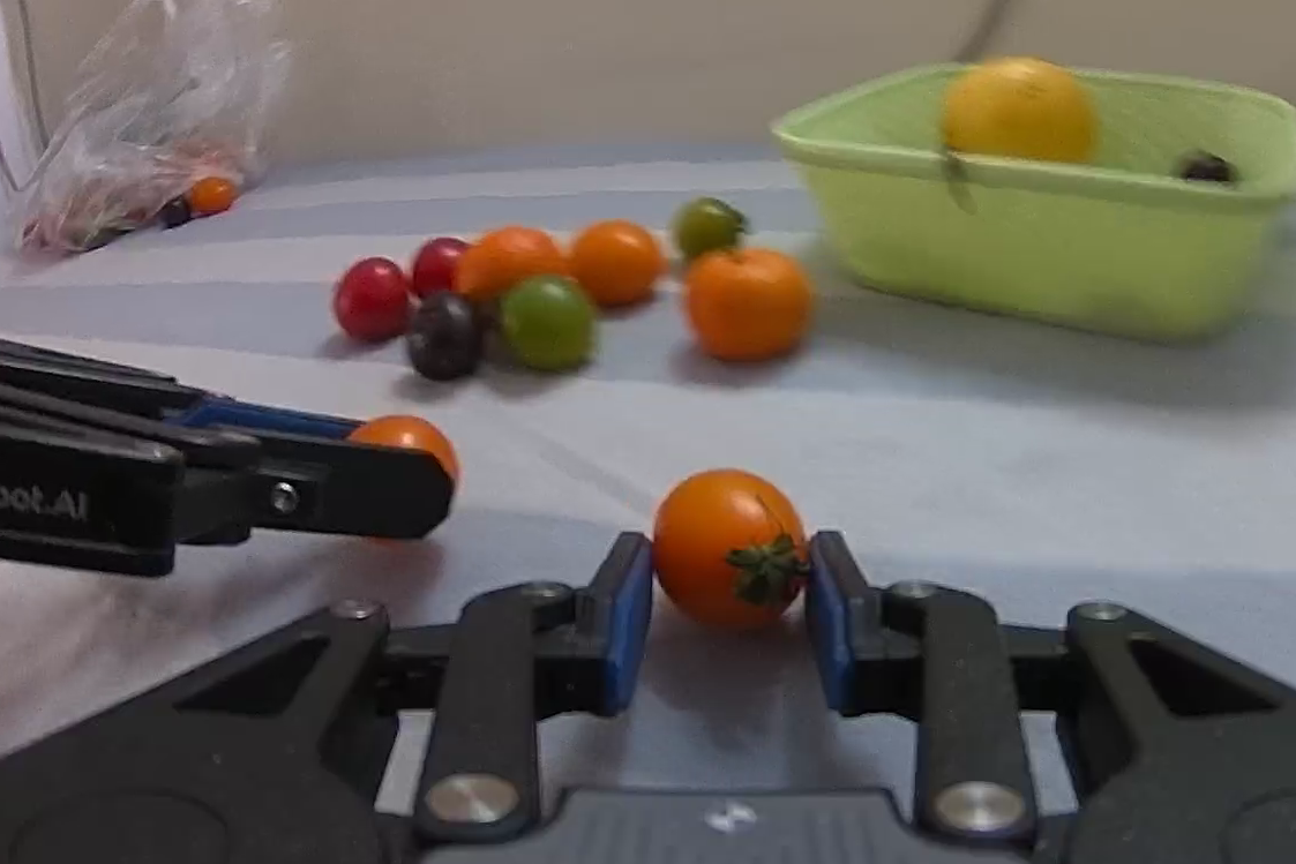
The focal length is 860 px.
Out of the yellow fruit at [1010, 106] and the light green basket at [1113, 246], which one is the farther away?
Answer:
The yellow fruit is farther.
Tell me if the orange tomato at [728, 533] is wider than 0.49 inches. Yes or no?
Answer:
Yes.
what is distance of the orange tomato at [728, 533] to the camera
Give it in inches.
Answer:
Roughly 5.4 inches from the viewpoint.
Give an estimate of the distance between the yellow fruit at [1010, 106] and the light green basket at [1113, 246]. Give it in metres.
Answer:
Roughly 0.103 metres.
